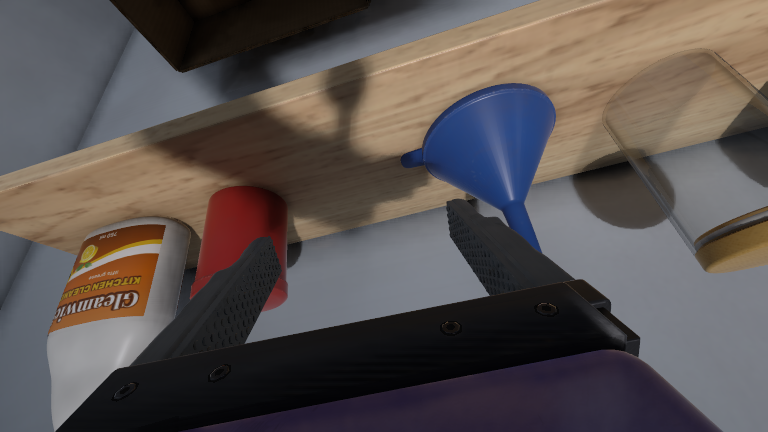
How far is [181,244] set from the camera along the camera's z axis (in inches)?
12.22

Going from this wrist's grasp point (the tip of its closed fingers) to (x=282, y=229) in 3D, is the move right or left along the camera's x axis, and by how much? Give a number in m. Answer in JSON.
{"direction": "left", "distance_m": 0.083}

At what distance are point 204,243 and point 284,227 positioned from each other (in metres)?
0.068

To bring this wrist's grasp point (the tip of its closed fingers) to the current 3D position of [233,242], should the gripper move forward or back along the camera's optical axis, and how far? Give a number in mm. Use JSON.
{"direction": "forward", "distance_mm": 71}

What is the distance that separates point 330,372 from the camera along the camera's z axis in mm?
61

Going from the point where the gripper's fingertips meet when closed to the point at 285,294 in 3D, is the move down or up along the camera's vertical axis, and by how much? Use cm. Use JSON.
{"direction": "down", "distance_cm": 5.6}

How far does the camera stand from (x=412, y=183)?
0.322 metres

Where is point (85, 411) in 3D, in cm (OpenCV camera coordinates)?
(-6.1, 4.0, 6.3)

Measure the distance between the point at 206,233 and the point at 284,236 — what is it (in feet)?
0.213

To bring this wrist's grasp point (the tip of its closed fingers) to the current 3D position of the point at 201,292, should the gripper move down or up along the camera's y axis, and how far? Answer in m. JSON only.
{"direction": "down", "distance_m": 0.019}

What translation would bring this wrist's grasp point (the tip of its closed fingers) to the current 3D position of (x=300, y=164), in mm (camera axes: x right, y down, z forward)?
(-61, -58, 88)

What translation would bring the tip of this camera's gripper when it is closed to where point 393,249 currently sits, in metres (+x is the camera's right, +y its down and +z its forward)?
(0.024, 0.027, 0.179)

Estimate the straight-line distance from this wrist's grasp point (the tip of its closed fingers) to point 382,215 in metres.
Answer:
0.186

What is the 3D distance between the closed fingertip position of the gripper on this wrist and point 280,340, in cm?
11.4

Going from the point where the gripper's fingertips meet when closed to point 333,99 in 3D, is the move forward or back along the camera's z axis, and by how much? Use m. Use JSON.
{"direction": "forward", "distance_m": 0.035}

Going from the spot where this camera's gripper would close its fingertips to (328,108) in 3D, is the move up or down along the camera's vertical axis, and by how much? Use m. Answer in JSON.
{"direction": "up", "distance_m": 0.091}

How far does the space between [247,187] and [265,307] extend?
11.0 cm

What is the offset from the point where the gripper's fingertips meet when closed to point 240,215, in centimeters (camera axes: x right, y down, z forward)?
(-11.2, -1.3, 8.4)

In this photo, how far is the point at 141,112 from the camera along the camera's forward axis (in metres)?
0.645

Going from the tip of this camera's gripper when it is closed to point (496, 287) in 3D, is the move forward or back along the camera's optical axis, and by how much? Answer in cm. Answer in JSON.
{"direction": "back", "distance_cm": 6.7}
